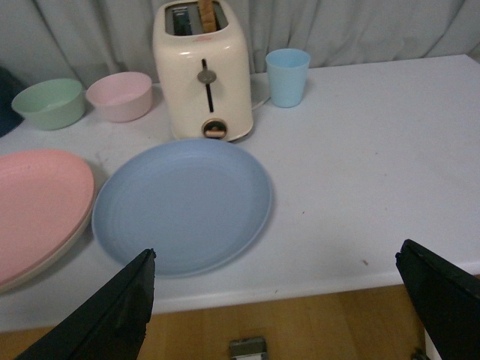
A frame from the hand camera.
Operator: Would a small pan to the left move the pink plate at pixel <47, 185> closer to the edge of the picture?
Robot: no
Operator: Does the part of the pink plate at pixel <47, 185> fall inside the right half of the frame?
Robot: no
